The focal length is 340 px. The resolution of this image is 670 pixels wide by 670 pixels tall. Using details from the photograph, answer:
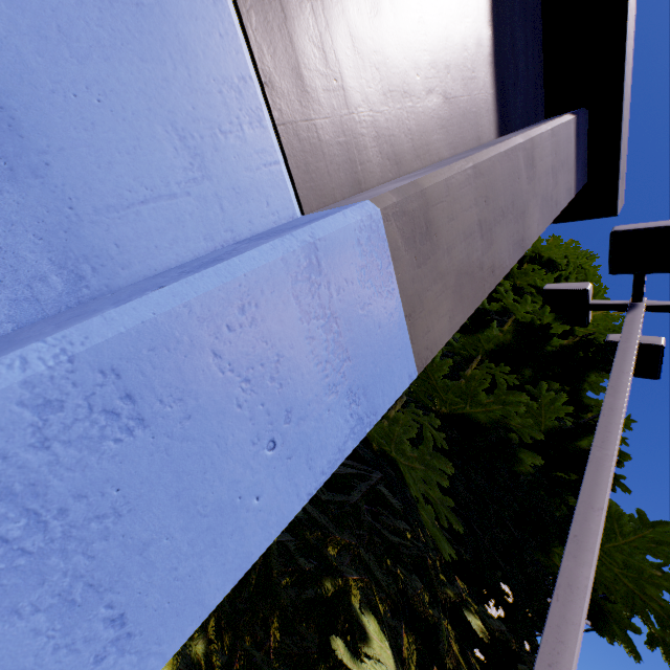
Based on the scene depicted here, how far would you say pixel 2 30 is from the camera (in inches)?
38.2

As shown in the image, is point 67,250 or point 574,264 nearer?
point 67,250

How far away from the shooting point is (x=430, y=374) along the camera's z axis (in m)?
3.78

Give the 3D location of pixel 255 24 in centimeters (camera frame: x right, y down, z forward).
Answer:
(-36, -141, 153)

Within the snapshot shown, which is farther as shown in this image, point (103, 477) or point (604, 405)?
point (604, 405)

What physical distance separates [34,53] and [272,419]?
1.35 m

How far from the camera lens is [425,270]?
1.82 metres

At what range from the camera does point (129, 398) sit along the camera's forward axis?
0.84m

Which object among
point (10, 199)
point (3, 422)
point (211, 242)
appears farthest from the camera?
point (211, 242)

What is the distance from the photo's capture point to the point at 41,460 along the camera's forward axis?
728 millimetres

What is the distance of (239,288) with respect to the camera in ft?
3.38

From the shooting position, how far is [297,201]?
179 centimetres

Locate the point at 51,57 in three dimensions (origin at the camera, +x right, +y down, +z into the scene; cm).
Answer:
(-89, -87, 105)

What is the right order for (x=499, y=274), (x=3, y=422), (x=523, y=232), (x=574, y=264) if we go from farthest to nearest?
(x=574, y=264)
(x=523, y=232)
(x=499, y=274)
(x=3, y=422)

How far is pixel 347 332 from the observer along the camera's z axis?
1402 mm

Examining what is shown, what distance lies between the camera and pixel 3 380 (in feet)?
2.24

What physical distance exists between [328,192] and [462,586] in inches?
171

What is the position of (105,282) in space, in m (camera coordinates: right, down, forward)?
(-0.82, -0.19, 1.20)

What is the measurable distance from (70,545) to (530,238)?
3.64 metres

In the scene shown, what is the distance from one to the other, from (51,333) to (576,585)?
3.25 meters

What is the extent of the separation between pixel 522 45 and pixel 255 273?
4.94m

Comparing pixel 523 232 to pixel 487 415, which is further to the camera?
pixel 487 415

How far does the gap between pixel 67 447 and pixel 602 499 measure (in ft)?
11.7
